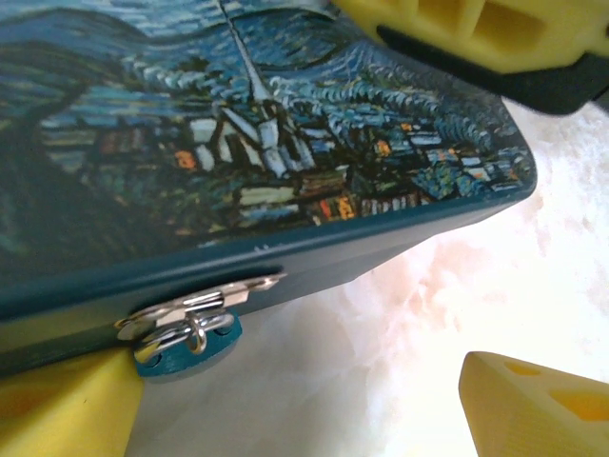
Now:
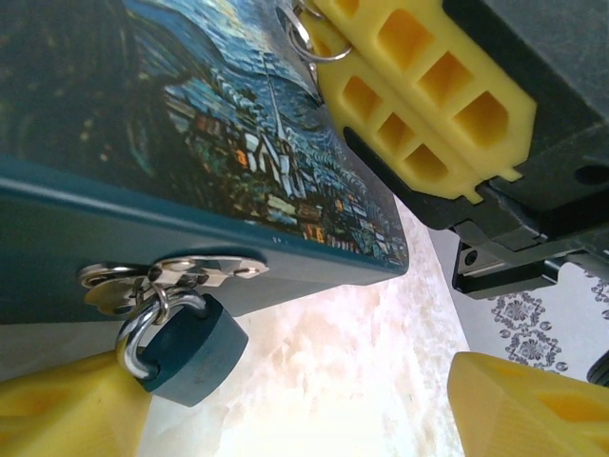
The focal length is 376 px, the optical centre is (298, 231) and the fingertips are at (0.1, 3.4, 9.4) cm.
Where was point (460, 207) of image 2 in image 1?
[587, 72]
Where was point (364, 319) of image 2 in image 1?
[525, 229]
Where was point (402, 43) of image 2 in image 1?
out of view
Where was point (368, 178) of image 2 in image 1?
[441, 83]
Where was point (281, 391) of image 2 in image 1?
[428, 336]
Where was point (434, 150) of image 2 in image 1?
[509, 3]
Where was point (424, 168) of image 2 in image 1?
[508, 36]
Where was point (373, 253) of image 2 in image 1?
[458, 192]
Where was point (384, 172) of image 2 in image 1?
[454, 66]
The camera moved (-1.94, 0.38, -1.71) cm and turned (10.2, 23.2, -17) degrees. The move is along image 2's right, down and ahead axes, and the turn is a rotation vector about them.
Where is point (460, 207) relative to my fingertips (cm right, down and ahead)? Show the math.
In image 1: (587, 72)
Lens distortion: small
Corrected for the turn = (587, 72) rotated by (-10.2, -23.2, 17) degrees = (406, 218)
Disparity in x = 406 - 460 = -54 px
Pixels from centre = 406 - 298 = 108 px
Depth = (focal length · move right - pixels from centre · move ahead) / disparity = (376 · (-1.94) - 108 · (-1.71)) / (-54) = (-729.44 - (-184.68)) / (-54) = -544.76 / (-54) = 10.1 cm
Right of the camera = (x - centre x) · depth / focal length = (460 - 298) · 10.1 / 376 = 4.4 cm
Down from the camera = (y - centre y) · depth / focal length = (207 - 231) · 10.1 / 376 = -0.6 cm
Offset = (right, down, depth) - fingertips = (4.4, -0.6, 10.1) - (0.1, 3.4, 9.4) = (4.3, -4.0, 0.7) cm
Would closing now pinch that exact spot? no
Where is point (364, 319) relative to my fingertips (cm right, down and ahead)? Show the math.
In image 1: (525, 229)
Lens distortion: small
Corrected for the turn = (525, 229) rotated by (-10.2, -23.2, 17) degrees = (338, 331)
Disparity in x = 338 - 364 = -26 px
Pixels from centre = 338 - 298 = 40 px
Depth = (focal length · move right - pixels from centre · move ahead) / disparity = (376 · (-1.94) - 40 · (-1.71)) / (-26) = (-729.44 - (-68.4)) / (-26) = -661.04 / (-26) = 25.4 cm
Right of the camera = (x - centre x) · depth / focal length = (364 - 298) · 25.4 / 376 = 4.5 cm
Down from the camera = (y - centre y) · depth / focal length = (319 - 231) · 25.4 / 376 = 5.9 cm
Offset = (right, down, depth) - fingertips = (4.5, 5.9, 25.4) - (0.1, 3.4, 9.4) = (4.4, 2.5, 16.0) cm
Would closing now pinch that exact spot? no
